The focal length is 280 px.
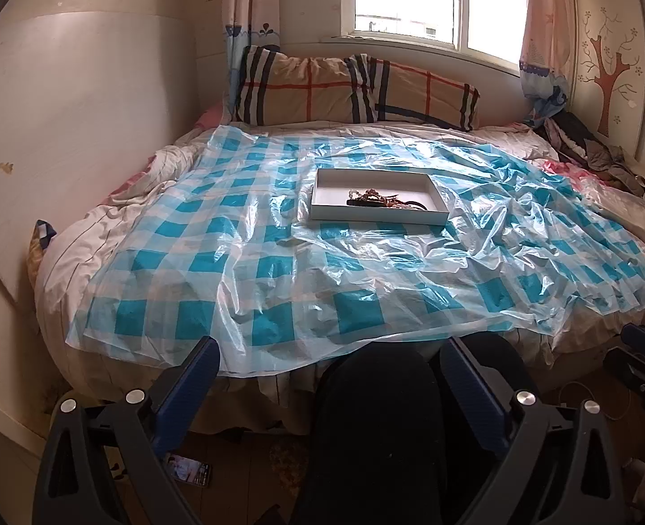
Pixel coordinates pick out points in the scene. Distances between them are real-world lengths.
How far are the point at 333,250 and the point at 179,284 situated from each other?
261 millimetres

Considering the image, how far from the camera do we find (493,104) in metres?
1.165

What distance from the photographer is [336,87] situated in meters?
1.056

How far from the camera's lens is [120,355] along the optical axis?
0.305m

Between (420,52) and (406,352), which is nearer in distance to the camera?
(406,352)

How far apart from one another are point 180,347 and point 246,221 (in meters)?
0.295

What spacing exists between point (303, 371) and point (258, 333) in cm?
7.7

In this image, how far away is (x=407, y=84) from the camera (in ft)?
3.527

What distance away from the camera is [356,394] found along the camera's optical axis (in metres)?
0.253

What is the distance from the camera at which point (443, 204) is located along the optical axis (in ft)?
1.863

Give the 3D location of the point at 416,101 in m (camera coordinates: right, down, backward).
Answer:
(0.443, -0.768, -1.103)

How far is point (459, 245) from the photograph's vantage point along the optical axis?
1.649ft

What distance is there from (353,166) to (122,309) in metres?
0.705

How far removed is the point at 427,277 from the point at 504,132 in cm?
131.6

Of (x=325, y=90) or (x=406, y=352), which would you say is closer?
(x=406, y=352)

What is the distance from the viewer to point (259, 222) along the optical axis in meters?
0.551

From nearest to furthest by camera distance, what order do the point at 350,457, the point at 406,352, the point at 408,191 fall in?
the point at 350,457 → the point at 406,352 → the point at 408,191

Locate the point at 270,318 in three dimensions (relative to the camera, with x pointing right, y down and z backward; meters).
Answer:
(-0.070, 0.075, -0.362)

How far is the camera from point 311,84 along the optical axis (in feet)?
3.429

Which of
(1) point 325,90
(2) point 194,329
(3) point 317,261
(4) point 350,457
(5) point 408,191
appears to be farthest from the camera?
(1) point 325,90

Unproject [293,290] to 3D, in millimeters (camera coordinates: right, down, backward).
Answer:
(-41, 39, -387)

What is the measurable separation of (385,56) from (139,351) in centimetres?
151.4

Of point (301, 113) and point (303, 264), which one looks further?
point (301, 113)
